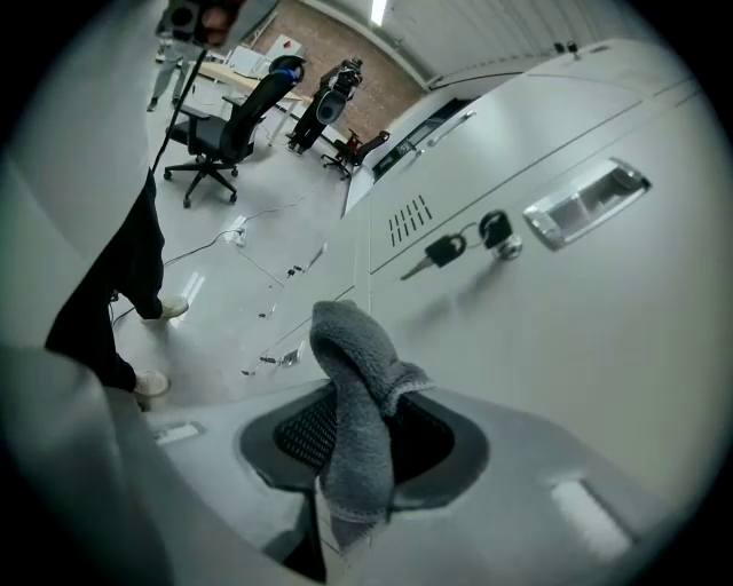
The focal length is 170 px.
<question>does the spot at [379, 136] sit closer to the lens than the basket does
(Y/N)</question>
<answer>not found</answer>
<question>the depth at the spot at [288, 353] (meters)? Just the number.</question>
<answer>0.357</answer>
<question>Quick one: how much further out is the spot at [241, 298] than the cloth at [356, 395] (meters)? Just the number.</question>
<answer>0.854</answer>
